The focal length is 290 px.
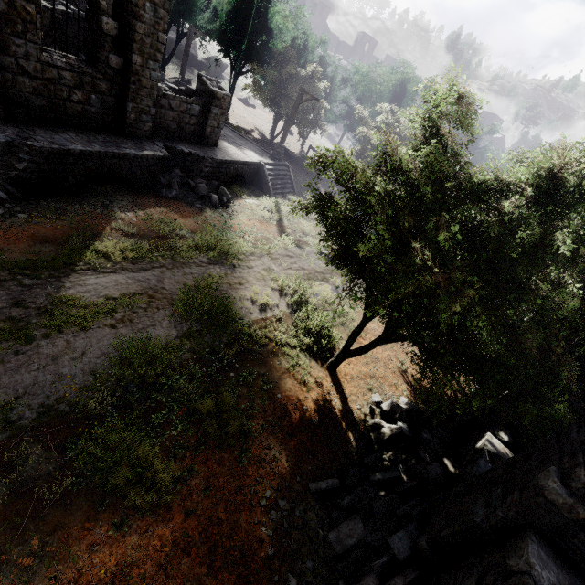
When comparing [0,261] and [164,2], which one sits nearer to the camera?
[0,261]

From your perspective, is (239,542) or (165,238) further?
(165,238)

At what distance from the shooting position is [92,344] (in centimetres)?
630

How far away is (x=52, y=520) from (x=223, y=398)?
3.21m

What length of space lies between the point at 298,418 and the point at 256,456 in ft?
5.12

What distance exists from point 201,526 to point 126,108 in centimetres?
1426

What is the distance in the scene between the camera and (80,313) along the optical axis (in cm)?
675

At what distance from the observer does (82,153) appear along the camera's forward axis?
387 inches

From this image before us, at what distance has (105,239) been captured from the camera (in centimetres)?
905

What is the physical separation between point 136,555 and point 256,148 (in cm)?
2299

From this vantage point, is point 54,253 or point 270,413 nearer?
point 270,413

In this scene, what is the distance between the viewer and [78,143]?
10.2 metres

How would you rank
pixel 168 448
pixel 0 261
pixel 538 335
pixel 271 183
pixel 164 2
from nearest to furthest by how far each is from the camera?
pixel 538 335
pixel 168 448
pixel 0 261
pixel 164 2
pixel 271 183

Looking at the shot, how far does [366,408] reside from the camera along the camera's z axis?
8.72 metres

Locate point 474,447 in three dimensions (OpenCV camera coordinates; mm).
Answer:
(4802, 4080, 7703)

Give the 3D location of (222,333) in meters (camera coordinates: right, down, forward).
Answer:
(-1.94, 1.13, 8.11)

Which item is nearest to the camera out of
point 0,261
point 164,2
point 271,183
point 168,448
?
point 168,448

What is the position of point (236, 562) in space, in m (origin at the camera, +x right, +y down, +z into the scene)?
(-0.89, 4.28, 4.63)

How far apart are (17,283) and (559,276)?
11.8 meters

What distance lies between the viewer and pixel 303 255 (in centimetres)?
1504

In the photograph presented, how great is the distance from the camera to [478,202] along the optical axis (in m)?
5.71

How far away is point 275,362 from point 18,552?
5.76 meters

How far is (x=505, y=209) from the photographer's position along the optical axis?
5738 millimetres
